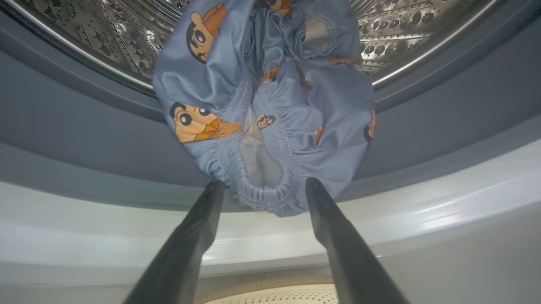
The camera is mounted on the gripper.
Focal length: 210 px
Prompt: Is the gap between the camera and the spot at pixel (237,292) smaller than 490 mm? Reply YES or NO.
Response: YES

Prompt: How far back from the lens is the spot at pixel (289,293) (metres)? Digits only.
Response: 0.235

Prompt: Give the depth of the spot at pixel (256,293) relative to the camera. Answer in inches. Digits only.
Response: 9.0

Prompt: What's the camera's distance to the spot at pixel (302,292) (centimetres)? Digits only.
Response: 23.9

